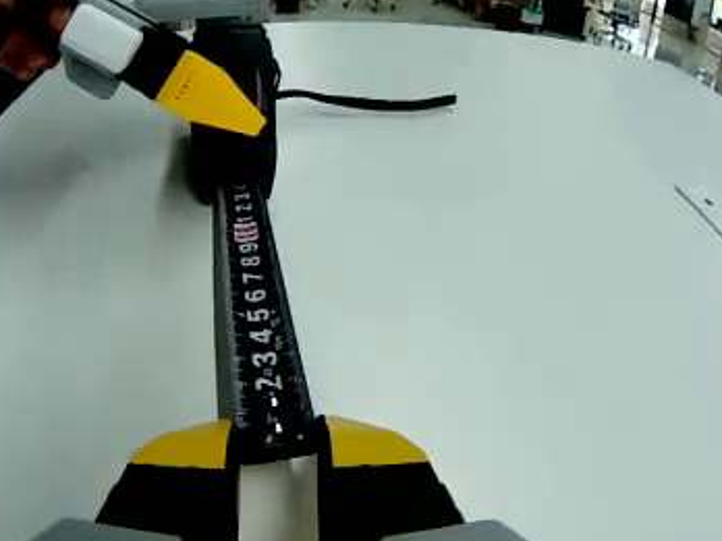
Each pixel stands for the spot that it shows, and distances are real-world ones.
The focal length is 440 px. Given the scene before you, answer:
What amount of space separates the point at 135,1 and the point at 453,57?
0.901m

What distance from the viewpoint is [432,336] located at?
0.567 ft

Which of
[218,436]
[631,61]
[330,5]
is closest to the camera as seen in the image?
[218,436]

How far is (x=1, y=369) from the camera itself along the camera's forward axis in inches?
5.06

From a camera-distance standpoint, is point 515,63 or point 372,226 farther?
point 515,63

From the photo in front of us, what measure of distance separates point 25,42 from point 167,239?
0.427 feet

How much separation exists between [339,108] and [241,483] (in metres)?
0.276

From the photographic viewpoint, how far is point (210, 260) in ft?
0.625

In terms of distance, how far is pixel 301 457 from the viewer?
118 millimetres

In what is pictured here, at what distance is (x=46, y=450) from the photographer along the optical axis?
0.113m

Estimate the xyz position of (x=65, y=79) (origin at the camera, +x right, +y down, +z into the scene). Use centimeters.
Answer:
(-31.0, -19.8, 35.5)

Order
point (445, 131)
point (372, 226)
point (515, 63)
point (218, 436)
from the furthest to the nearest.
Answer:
1. point (515, 63)
2. point (445, 131)
3. point (372, 226)
4. point (218, 436)

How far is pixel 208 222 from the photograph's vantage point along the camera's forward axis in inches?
8.21

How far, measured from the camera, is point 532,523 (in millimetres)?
120

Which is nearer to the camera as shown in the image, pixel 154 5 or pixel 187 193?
pixel 187 193

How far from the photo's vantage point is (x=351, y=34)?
49.4cm

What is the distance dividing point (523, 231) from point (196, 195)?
0.592ft

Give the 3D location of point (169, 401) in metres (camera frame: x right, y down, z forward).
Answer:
(-0.065, 0.048, 0.138)

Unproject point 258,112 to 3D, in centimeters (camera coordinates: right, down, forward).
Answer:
(-4.7, -7.4, 19.1)

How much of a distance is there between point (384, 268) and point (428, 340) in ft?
0.140

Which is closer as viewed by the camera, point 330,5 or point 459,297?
point 459,297

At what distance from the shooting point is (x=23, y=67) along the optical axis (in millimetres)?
161

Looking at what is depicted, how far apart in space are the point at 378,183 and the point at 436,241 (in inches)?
2.20
